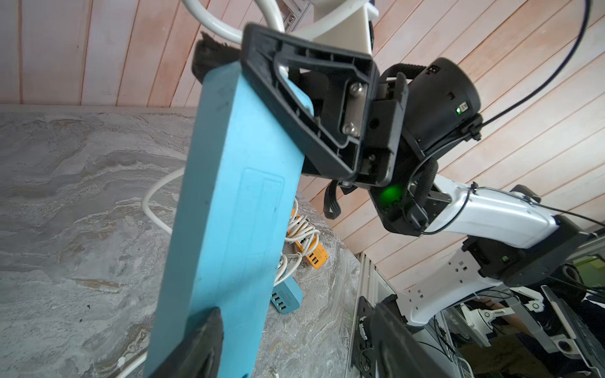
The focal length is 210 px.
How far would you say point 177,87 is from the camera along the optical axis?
545mm

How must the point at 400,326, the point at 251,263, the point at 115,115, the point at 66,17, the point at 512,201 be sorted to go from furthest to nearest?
the point at 115,115 > the point at 66,17 > the point at 512,201 > the point at 251,263 > the point at 400,326

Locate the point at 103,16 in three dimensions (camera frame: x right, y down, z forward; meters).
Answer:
(-0.309, -0.265, 0.338)

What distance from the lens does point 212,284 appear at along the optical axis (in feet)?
0.29

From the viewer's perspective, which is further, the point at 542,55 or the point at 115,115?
the point at 542,55

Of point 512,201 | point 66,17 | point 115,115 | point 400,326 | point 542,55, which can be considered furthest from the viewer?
point 542,55

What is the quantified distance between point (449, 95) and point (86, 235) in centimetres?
44.4

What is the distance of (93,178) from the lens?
336 millimetres

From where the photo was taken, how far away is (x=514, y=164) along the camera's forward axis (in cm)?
60.9

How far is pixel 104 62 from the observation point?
38.4cm

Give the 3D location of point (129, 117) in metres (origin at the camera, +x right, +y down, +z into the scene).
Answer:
(-0.356, -0.152, 0.449)

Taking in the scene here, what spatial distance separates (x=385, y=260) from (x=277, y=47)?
86.2 cm

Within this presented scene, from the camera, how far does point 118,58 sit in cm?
39.7

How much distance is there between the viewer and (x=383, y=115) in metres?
0.12

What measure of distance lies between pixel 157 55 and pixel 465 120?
561mm

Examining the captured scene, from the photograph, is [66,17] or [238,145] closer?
[238,145]

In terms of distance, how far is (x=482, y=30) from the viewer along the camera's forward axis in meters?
0.55

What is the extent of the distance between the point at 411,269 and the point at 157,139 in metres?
0.89

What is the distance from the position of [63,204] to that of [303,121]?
38.0 cm

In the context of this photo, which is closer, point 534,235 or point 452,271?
point 534,235

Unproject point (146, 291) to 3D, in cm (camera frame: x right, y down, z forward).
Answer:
(-21.0, 12.9, 29.7)

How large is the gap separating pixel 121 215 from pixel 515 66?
93.3cm

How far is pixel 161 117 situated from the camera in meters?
0.51
